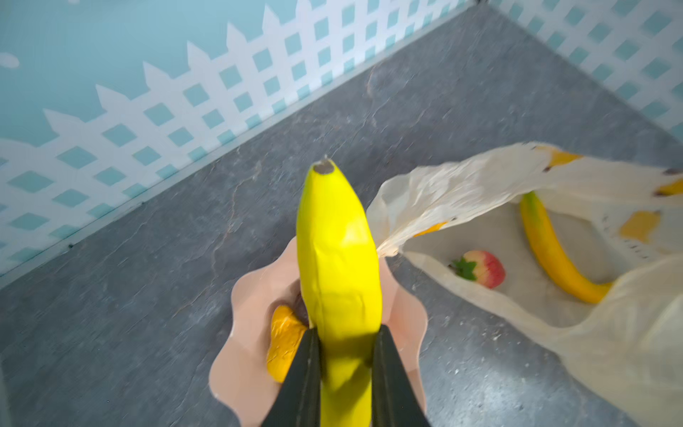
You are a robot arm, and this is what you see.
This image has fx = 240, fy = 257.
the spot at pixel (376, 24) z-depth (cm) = 50.0
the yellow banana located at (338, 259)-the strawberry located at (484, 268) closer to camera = yellow banana
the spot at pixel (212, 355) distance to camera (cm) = 33.2
